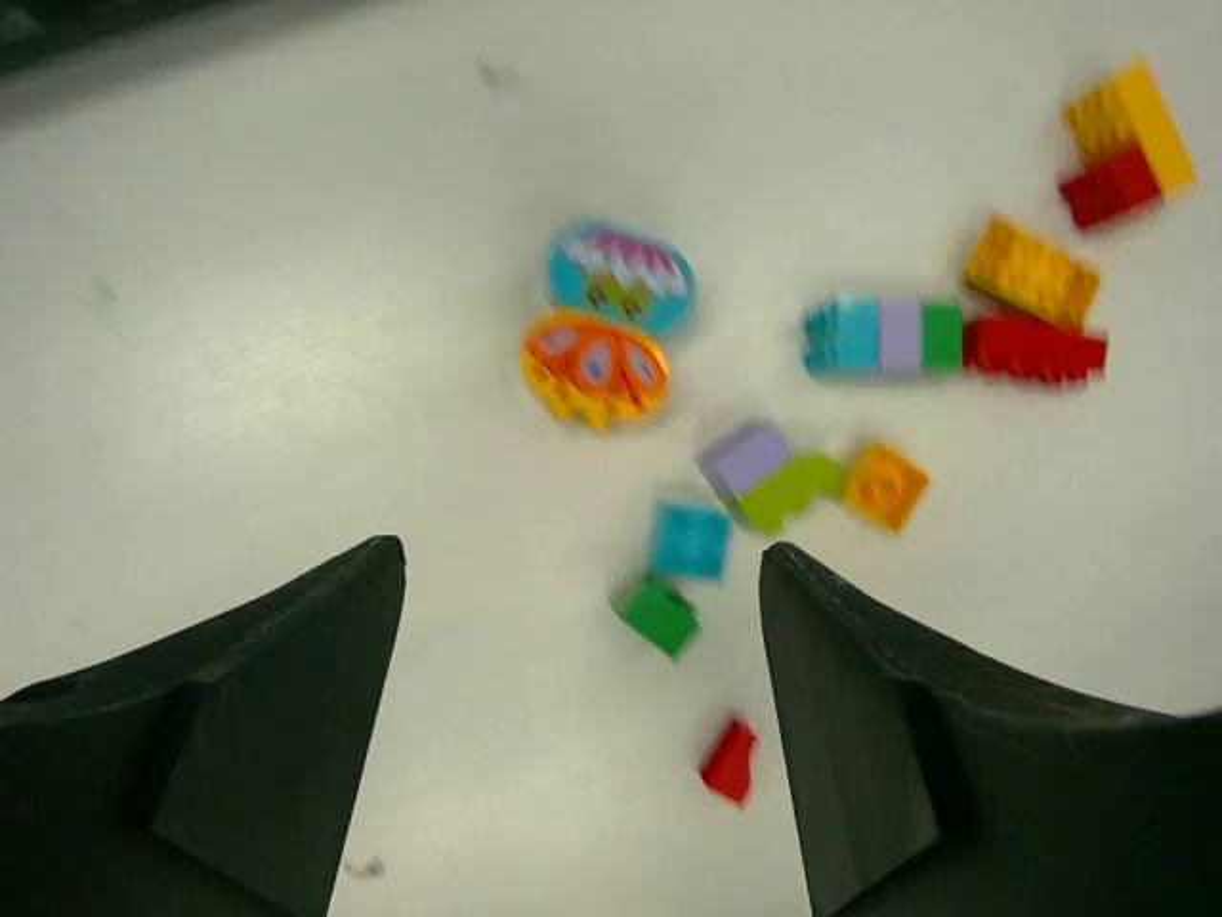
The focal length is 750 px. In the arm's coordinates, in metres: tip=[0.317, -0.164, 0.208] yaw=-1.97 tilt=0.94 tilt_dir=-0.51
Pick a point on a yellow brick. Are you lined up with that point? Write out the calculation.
Yellow brick: at (1016, 266)
Spot straight below the gripper: (531, 530)
Offset right in the picture ≈ 0.221 m
Offset up in the picture ≈ 0.122 m
Picture right, in the arm's axes = (cos(yaw), sin(yaw)) = (cos(-1.97), sin(-1.97)) = (-0.389, -0.921)
Picture up, in the arm's axes = (-sin(yaw), cos(yaw)) = (0.921, -0.389)
Move = offset right * picture right + offset up * picture up = 0.221 * (-0.389, -0.921) + 0.122 * (0.921, -0.389) = (0.026, -0.251) m
Goal = tip + move = (0.317, -0.164) + (0.026, -0.251) = (0.343, -0.415) m
Length of the move = sqrt(0.026^2 + (-0.251)^2) = 0.252 m
Lined up (within 0.02 m)? 0.252 >= 0.02, so no
